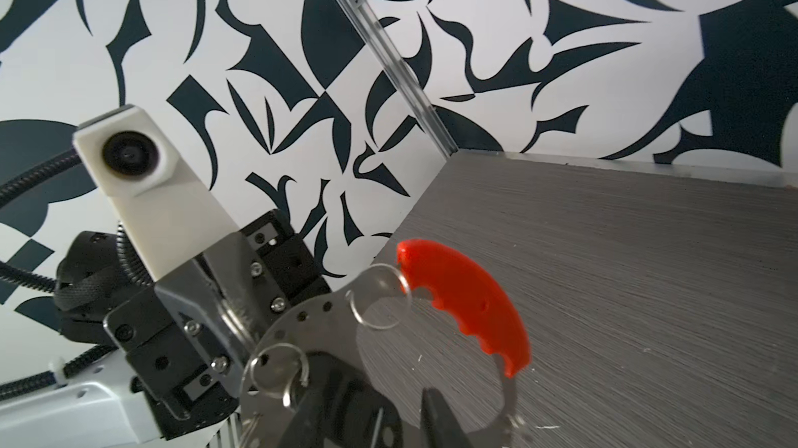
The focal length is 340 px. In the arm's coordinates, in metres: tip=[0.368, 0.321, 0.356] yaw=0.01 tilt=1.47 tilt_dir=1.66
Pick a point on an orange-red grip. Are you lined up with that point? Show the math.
Orange-red grip: pixel (491, 325)
Going straight down, the gripper lands: below the image
Offset right in the image: about 0.031 m
Offset up in the image: about 0.028 m
Image right, in the arm's axes = (cos(yaw), sin(yaw)) = (cos(0.01), sin(0.01)) = (1.000, 0.010)
Image up, in the arm's axes = (-sin(yaw), cos(yaw)) = (-0.010, 1.000)
Move = offset right * image right + offset up * image up = 0.031 * (1.000, 0.010) + 0.028 * (-0.010, 1.000) = (0.031, 0.028) m
New position = tip + move = (0.368, 0.321) + (0.031, 0.028) = (0.399, 0.349) m
Distance to move = sqrt(0.031^2 + 0.028^2) = 0.042 m
Lined up (within 0.02 m)? 0.042 >= 0.02, so no
